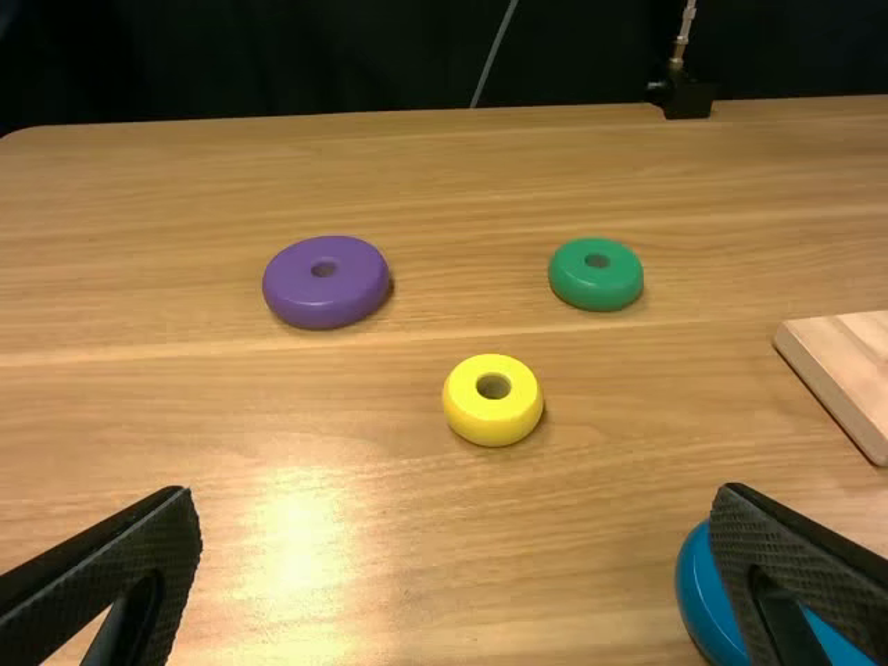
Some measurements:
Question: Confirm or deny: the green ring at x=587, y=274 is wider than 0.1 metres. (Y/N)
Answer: N.

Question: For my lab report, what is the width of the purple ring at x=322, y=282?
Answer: Approx. 0.075 metres.

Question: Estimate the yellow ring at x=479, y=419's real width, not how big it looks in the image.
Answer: Approx. 0.046 metres.

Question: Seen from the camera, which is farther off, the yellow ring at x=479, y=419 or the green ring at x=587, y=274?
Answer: The green ring.

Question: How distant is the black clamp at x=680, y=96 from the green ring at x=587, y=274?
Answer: Approx. 0.331 metres.

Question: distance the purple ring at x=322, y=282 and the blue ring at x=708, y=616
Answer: Approx. 0.247 metres.

